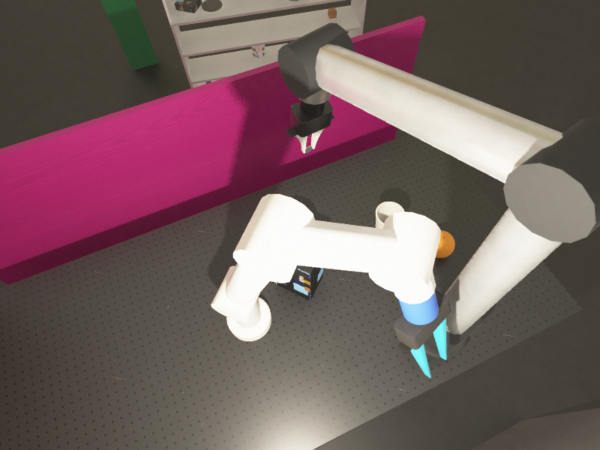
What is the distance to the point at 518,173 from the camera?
41.1 centimetres

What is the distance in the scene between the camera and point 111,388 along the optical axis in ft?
2.886

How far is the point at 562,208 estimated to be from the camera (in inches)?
15.35

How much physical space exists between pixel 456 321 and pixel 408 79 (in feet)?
1.461

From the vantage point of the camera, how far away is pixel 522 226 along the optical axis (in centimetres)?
46.8

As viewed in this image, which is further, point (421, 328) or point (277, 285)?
point (277, 285)

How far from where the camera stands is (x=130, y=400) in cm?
86.6

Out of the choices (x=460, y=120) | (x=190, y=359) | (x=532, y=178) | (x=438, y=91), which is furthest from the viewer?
(x=190, y=359)

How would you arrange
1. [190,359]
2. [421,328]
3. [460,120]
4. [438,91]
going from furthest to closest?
[190,359] → [421,328] → [438,91] → [460,120]

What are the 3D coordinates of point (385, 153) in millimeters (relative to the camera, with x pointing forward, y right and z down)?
(1188, 255, -214)

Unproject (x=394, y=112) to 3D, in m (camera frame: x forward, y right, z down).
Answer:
(0.547, 0.130, -0.154)

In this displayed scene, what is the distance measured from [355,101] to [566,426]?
100.8 centimetres

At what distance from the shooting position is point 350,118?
1296mm

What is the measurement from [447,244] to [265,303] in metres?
0.460

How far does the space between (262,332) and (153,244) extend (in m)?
0.391

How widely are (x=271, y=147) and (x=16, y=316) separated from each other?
813 millimetres

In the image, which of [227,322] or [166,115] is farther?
[166,115]

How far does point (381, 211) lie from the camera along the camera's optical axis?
1.026 m

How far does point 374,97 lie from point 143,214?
92.0 cm

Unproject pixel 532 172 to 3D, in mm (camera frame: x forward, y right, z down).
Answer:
(396, 232, -52)

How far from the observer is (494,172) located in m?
0.459

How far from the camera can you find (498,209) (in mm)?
1081
